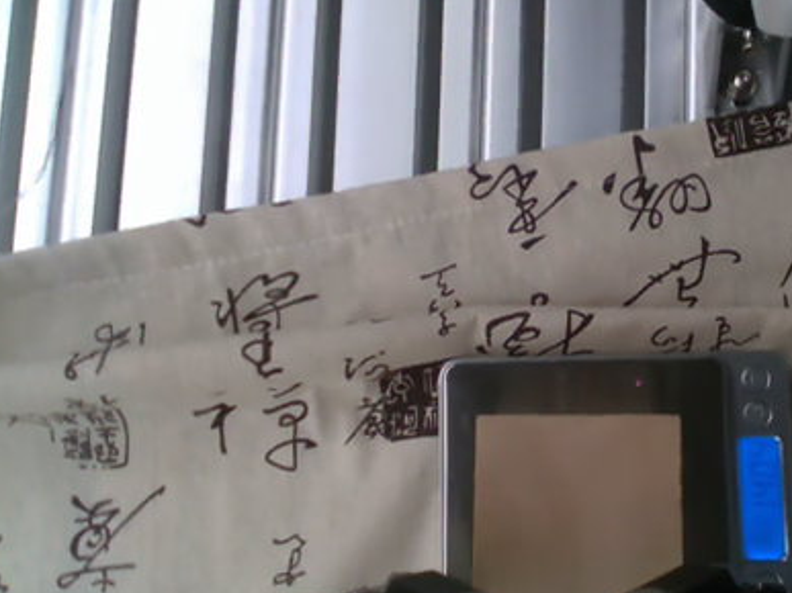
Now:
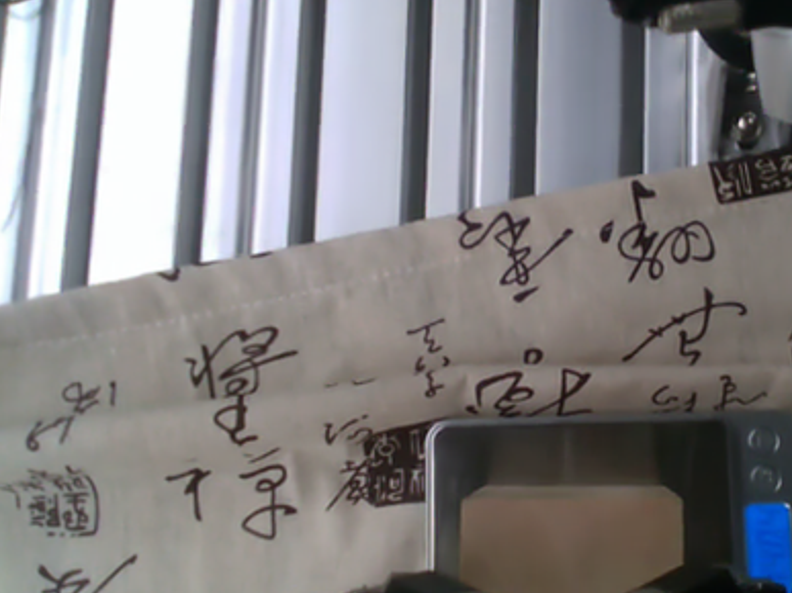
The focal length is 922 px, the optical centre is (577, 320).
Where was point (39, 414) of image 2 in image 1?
[74, 349]
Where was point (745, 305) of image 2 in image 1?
[740, 253]
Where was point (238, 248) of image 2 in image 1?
[260, 197]
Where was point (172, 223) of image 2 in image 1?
[198, 178]
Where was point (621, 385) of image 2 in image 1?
[622, 326]
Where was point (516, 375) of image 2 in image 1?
[524, 315]
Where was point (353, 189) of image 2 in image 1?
[369, 143]
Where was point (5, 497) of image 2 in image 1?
[40, 431]
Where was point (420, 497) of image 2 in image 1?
[433, 432]
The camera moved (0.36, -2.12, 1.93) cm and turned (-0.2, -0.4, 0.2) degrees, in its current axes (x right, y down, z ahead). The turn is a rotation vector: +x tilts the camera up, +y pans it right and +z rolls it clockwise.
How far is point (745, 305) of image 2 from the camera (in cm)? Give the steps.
In image 1: (740, 253)
Lens distortion: small
Without the rotation = (740, 253) rotated by (0.2, 0.4, -0.2) degrees = (746, 249)
Parallax in y = 249 - 305 = -56 px
Pixels from centre = 249 - 320 = -71 px
Depth = (focal length * move down - pixels from centre * move ahead) / parallax = (922 * (-2.12) - (-71) * 1.93) / (-56) = (-1954.64 - (-137.03)) / (-56) = -1817.61 / (-56) = 32.5 cm
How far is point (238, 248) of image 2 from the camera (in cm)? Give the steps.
In image 1: (260, 197)
Lens distortion: small
Without the rotation = (260, 197) rotated by (0.2, 0.4, -0.2) degrees = (267, 195)
Parallax in y = 195 - 248 = -53 px
Pixels from centre = 195 - 320 = -125 px
Depth = (focal length * move down - pixels from centre * move ahead) / parallax = (922 * (-2.12) - (-125) * 1.93) / (-53) = (-1954.64 - (-241.25)) / (-53) = -1713.39 / (-53) = 32.3 cm
